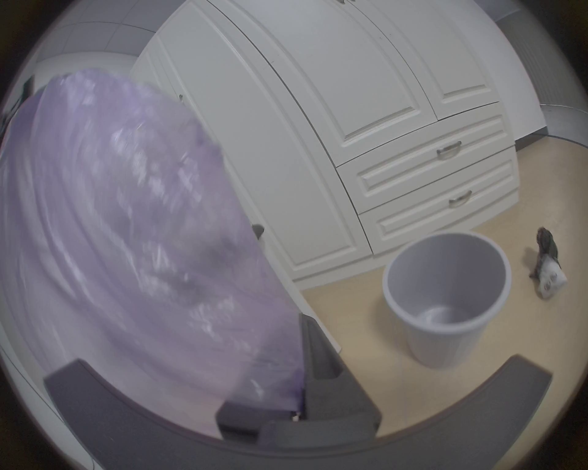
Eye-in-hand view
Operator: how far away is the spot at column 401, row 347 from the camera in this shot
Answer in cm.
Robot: Somewhere near 31.5 cm.
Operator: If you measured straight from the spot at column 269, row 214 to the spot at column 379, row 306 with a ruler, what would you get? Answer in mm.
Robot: Roughly 531 mm.
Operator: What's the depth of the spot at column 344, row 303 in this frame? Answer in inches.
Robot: Approximately 22.5 in.
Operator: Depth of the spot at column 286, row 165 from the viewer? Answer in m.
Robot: The depth is 0.525 m.
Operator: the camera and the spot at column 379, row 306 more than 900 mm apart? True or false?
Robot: False.
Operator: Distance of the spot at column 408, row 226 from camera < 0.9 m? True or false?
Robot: True.
